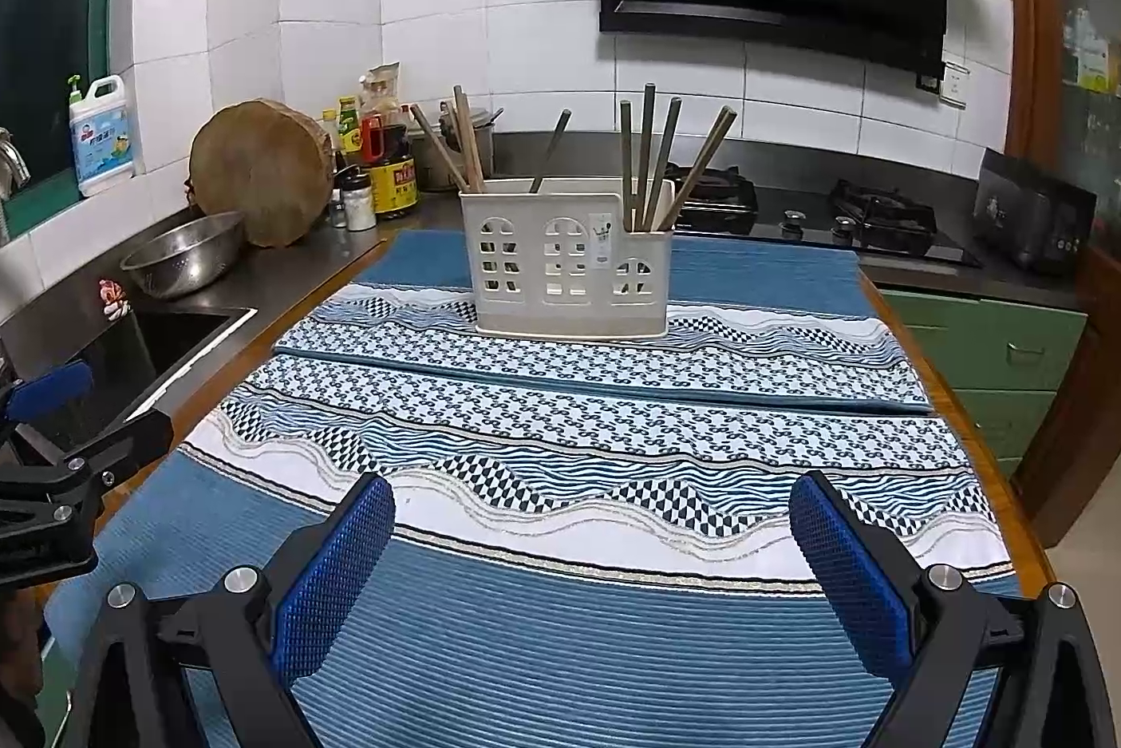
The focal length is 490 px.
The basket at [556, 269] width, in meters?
0.187
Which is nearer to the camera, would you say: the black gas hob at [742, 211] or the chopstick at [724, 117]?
chopstick
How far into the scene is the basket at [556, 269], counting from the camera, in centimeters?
44.5
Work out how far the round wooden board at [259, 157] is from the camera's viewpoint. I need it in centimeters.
74.1
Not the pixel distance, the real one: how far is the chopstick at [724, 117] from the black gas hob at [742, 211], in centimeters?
64.5
